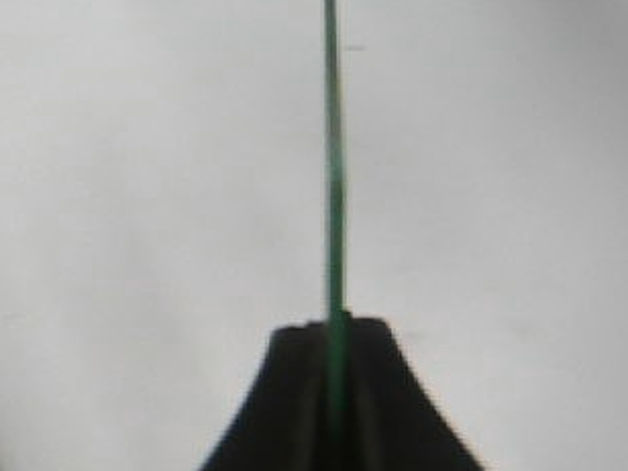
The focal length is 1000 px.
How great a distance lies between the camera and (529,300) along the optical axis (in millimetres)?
258

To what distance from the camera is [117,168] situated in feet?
0.986

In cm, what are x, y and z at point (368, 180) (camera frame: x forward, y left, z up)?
(27.9, -1.5, 1.5)

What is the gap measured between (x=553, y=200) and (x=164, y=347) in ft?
0.368

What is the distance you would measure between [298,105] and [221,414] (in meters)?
0.090

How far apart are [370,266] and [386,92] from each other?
0.051 m

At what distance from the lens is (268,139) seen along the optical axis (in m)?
0.291

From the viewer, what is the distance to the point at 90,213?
0.978ft

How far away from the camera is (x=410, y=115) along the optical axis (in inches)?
11.11

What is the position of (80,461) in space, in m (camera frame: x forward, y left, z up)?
(0.276, 0.062, -0.059)

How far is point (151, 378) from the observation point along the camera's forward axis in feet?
0.912

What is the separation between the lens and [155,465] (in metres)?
0.270

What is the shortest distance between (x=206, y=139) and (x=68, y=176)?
45mm

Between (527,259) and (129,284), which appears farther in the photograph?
(129,284)

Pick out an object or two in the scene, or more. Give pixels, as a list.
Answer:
- board [331,151]

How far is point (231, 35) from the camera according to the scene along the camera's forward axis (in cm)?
30.5

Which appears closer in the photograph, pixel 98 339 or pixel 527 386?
pixel 527 386

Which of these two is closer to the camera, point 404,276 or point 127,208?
point 404,276
